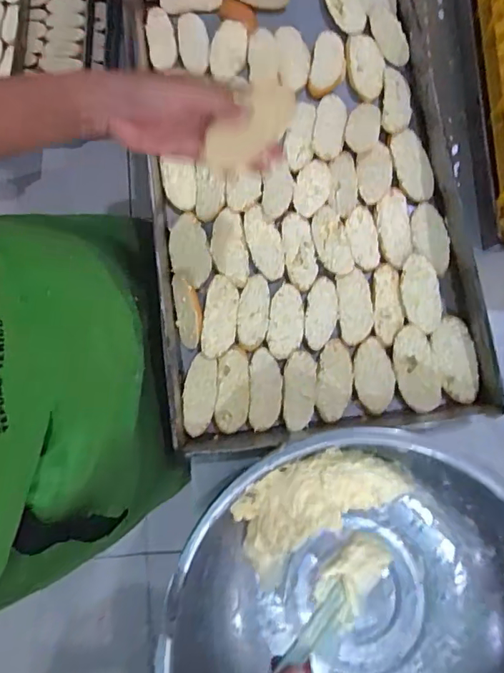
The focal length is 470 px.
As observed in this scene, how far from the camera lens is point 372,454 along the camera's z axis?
1.922ft

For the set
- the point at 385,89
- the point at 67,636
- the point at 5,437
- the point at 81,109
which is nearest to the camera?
the point at 5,437

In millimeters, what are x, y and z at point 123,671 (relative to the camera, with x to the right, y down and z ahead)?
(-271, 673, 1194)

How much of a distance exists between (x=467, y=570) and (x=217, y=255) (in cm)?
44.8

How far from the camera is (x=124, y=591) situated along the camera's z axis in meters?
1.302

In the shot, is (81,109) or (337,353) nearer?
(81,109)

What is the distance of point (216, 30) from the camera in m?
0.584

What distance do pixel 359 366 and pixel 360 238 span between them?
155 millimetres

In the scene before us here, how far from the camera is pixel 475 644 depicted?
58.1 cm

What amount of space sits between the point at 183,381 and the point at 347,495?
22.4 cm

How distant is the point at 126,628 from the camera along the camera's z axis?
124.9cm

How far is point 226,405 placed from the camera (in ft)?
1.949

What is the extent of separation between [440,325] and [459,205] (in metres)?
0.146

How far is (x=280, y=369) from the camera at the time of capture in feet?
1.948

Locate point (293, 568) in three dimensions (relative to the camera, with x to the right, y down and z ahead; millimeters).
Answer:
(48, 244, 605)

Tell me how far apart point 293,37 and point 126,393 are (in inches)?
19.75

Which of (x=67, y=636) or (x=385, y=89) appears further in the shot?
(x=67, y=636)

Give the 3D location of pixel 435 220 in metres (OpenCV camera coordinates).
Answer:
(0.231, -0.153, 0.573)

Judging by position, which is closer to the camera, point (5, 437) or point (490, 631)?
point (5, 437)

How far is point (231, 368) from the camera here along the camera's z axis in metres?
0.595

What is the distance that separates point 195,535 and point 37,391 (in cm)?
22.6

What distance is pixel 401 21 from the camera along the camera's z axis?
552mm

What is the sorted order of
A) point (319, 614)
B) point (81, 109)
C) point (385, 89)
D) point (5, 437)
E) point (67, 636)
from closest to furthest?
point (5, 437), point (81, 109), point (319, 614), point (385, 89), point (67, 636)
